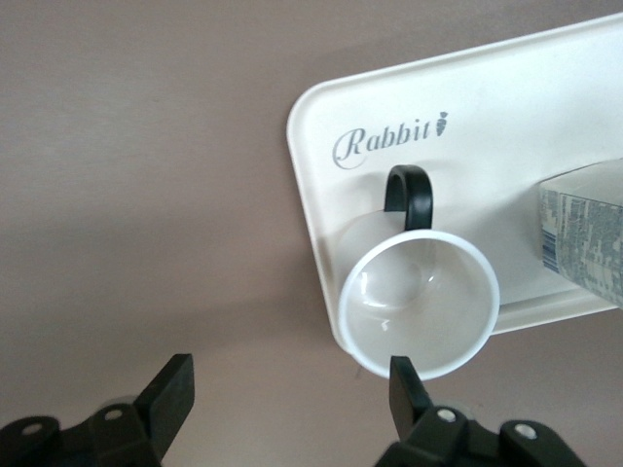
In top-left-origin pixel coordinates, would checking whether the y of the cup is below the y of the black handle numerically return true?

no

If air were blown at the cup from the outside inward toward the photo's middle, which way would the cup be pushed, left or right?

left

